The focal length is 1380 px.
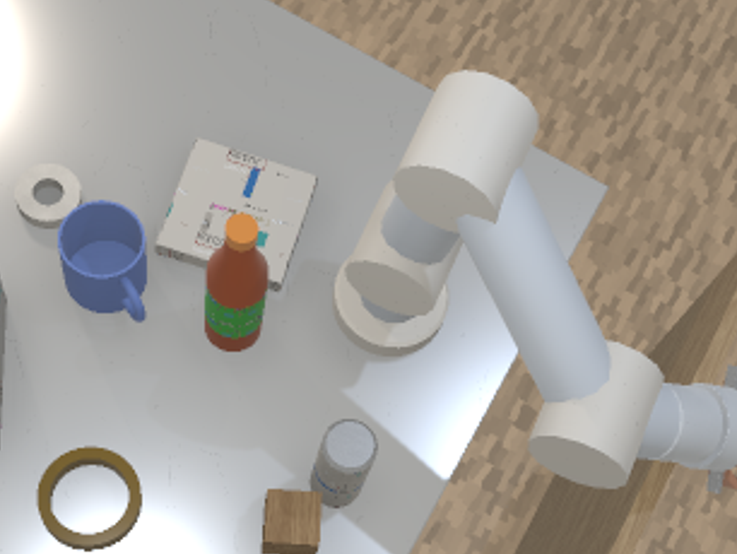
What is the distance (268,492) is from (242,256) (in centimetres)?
23.8

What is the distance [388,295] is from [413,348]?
0.395 ft

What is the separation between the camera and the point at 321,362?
1459mm

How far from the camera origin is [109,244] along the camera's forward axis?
1.480 meters

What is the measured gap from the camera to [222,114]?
1567mm

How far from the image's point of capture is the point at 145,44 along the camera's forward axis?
1.591m

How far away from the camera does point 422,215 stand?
1.195 metres

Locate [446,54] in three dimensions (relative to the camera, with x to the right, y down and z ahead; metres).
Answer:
(0.142, -0.403, 2.540)

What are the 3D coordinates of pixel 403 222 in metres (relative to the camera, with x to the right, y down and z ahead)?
(0.032, -0.049, 1.264)

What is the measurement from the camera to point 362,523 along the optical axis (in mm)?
1392

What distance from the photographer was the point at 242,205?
1.496 m

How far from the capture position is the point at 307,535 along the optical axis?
1.325 m

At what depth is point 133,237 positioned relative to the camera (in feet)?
4.749

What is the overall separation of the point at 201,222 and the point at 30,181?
18.4 cm

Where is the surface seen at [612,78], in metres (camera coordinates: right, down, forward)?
(0.451, -0.365, 2.566)
